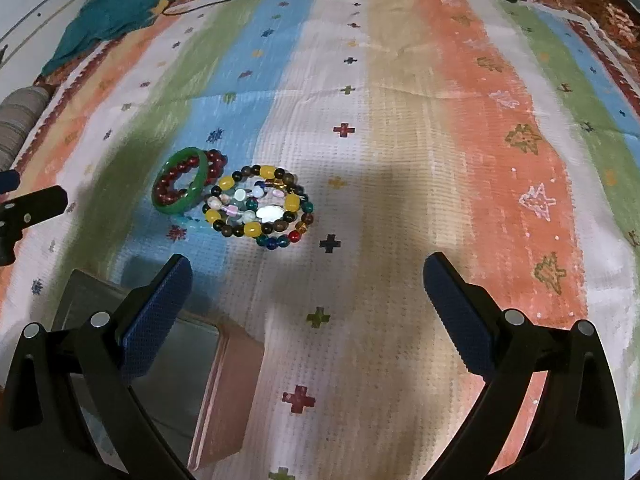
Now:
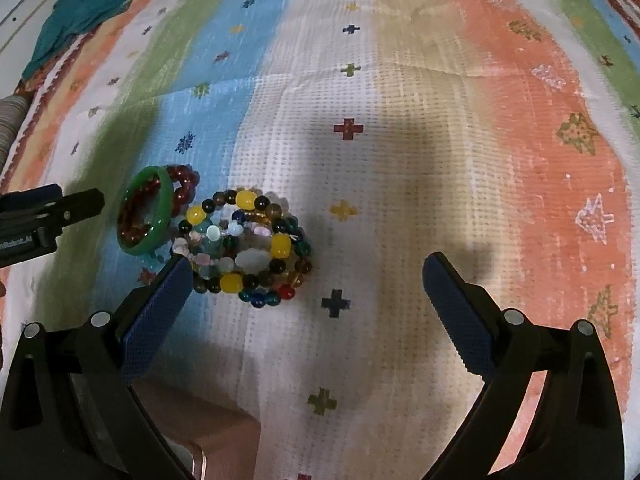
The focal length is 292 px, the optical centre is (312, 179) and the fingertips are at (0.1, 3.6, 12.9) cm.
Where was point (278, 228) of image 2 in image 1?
[291, 190]
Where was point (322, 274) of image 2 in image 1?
[320, 224]
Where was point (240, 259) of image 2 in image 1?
[260, 212]
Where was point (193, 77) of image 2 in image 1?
[221, 88]
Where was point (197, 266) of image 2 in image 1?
[226, 216]
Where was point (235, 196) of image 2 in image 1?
[259, 169]
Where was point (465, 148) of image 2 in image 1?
[428, 145]
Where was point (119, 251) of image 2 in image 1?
[153, 210]
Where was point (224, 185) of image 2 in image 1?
[249, 164]
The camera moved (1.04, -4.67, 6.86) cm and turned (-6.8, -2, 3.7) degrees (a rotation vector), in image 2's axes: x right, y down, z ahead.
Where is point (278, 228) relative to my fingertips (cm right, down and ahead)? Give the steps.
In image 1: (291, 190)
Lens distortion: small
Without the rotation = (291, 190) rotated by (6.8, 2, -3.7) degrees = (301, 156)
Shift in y = 156 − 228 = -72 px
Pixels from centre = 156 − 179 = -23 px
Depth = (focal length × move down − pixels from centre × move ahead) ÷ shift = (292 × (-4.67) − (-23) × 6.86) ÷ (-72) = (-1363.64 − (-157.78)) ÷ (-72) = -1205.86 ÷ (-72) = 16.7 cm
Right of the camera = (x − centre x) × depth ÷ focal length = (278 − 312) × 16.7 ÷ 292 = -1.9 cm
Down from the camera = (y − centre y) × depth ÷ focal length = (228 − 179) × 16.7 ÷ 292 = 2.8 cm
Offset = (right, down, depth) − fingertips = (-1.9, 2.8, 16.7) − (0.1, 3.6, 12.9) = (-2.0, -0.8, 3.8) cm
Between the fingers? no
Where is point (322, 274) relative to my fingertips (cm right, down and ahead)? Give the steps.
In image 1: (320, 224)
Lens distortion: small
Without the rotation = (320, 224) rotated by (6.8, 2, -3.7) degrees = (332, 188)
Shift in y = 188 − 274 = -86 px
Pixels from centre = 188 − 179 = 9 px
Depth = (focal length × move down − pixels from centre × move ahead) ÷ shift = (292 × (-4.67) − 9 × 6.86) ÷ (-86) = (-1363.64 − 61.74) ÷ (-86) = -1425.38 ÷ (-86) = 16.6 cm
Right of the camera = (x − centre x) × depth ÷ focal length = (322 − 312) × 16.6 ÷ 292 = 0.6 cm
Down from the camera = (y − centre y) × depth ÷ focal length = (274 − 179) × 16.6 ÷ 292 = 5.4 cm
Offset = (right, down, depth) − fingertips = (0.6, 5.4, 16.6) − (0.1, 3.6, 12.9) = (0.5, 1.8, 3.7) cm
Between the fingers? no
